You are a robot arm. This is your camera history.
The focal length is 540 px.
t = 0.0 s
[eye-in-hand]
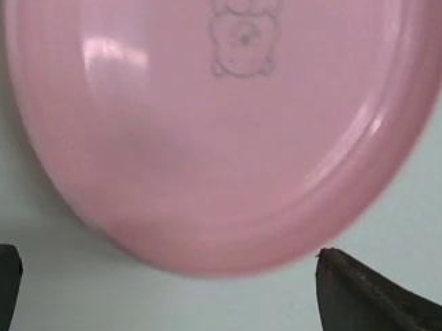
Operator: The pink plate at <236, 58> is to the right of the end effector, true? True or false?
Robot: True.
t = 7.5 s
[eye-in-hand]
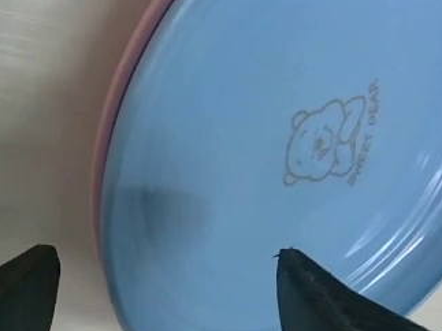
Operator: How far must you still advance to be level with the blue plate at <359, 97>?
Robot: Around 77 mm.
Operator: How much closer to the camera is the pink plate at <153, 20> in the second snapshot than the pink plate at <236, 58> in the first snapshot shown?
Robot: 95 mm.
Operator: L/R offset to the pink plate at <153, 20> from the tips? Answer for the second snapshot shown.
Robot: 2 mm left.
